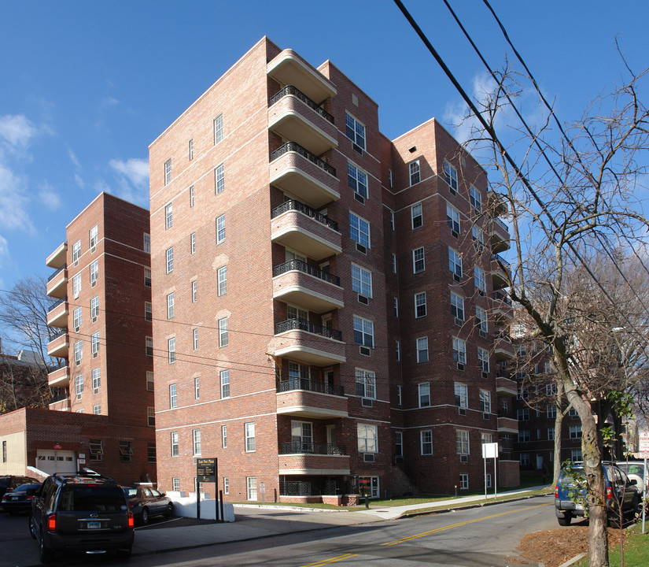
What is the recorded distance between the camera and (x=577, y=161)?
976 cm

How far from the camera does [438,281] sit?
139 feet

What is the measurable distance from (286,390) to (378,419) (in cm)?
779

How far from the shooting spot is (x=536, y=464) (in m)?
70.7

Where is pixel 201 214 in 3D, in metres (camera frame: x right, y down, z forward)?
(-8.15, -4.57, 40.19)

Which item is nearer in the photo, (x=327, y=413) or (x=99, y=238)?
(x=327, y=413)

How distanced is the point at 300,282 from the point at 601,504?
23.2 meters

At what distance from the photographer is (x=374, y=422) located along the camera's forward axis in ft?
121

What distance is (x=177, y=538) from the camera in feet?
60.1

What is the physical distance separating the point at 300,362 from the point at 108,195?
24.9 m

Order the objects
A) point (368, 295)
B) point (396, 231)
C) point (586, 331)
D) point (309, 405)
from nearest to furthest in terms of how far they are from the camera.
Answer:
point (586, 331)
point (309, 405)
point (368, 295)
point (396, 231)

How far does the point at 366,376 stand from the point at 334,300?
547cm

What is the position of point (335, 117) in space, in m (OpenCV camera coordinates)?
(0.70, -10.58, 38.66)

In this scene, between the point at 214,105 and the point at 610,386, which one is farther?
the point at 214,105

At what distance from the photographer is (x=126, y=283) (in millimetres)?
49312

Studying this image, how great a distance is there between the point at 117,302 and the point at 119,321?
1591mm

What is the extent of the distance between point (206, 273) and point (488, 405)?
2357cm

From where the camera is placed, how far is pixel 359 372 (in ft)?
120

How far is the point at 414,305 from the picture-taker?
43.5 meters

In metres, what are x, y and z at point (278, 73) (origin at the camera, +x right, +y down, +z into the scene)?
(-2.73, -12.56, 36.25)

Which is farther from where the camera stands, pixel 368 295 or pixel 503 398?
pixel 503 398

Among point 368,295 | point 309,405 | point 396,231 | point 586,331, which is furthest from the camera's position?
point 396,231

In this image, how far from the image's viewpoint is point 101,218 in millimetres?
49375
